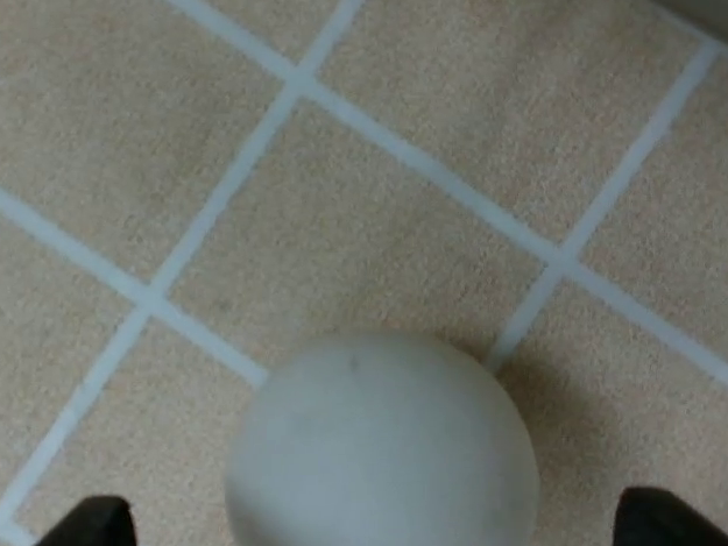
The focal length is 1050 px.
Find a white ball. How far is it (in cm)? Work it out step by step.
Location: (382, 482)
Opposite edges: (236, 443), (529, 535)
Apparent size = √((529 − 236)² + (535 − 443)²) = 307 px
Real size ≈ 3.7 cm
Distance from the camera = focal length × real size ÷ apparent size = 1050 × 3.7 ÷ 307 = 12.7 cm
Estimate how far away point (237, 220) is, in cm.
15.4
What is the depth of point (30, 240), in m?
0.154
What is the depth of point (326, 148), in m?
0.154
